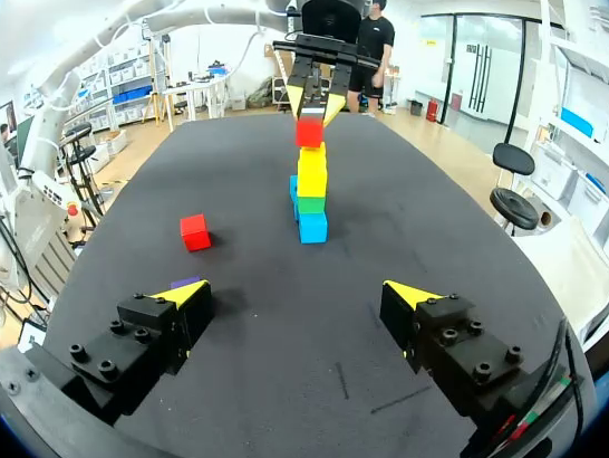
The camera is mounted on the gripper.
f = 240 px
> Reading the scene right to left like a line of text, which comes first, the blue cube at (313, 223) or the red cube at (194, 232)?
The blue cube.
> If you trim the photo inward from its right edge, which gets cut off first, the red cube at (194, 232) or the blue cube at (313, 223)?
The blue cube.
